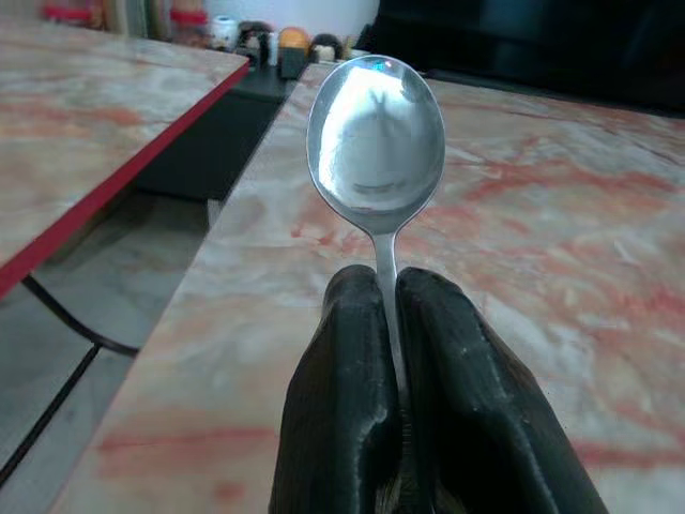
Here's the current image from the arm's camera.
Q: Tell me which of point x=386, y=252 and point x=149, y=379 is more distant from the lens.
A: point x=149, y=379
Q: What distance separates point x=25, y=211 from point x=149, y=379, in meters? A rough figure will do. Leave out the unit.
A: 0.19
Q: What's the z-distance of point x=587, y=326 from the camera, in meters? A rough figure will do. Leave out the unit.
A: 0.31
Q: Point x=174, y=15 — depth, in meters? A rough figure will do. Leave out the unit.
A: 1.19
